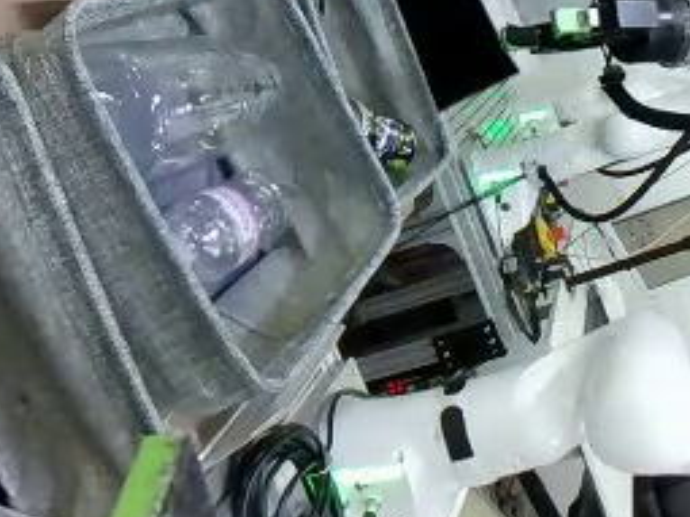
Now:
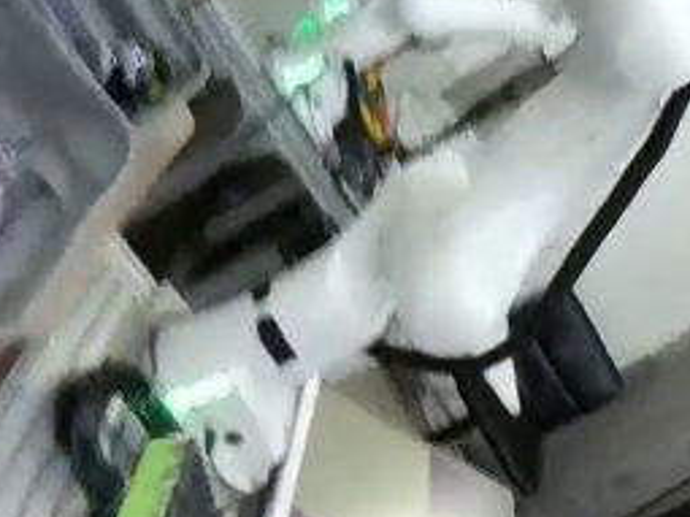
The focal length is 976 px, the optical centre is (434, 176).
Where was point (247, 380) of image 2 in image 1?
[419, 472]
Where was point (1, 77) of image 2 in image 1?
[276, 116]
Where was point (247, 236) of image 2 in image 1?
[394, 322]
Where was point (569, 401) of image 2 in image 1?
out of view
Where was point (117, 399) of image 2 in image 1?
[289, 464]
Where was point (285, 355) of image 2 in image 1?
[462, 455]
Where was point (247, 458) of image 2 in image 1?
out of view
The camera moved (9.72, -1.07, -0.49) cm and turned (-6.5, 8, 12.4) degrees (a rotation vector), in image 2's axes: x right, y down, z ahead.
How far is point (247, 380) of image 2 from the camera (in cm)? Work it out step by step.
Match in image 1: (419, 472)
Lens distortion: too large to triangulate
Depth ≈ 99.4 cm
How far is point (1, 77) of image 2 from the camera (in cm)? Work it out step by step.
Match in image 1: (276, 116)
Lens distortion: too large to triangulate
Depth ≈ 69.2 cm
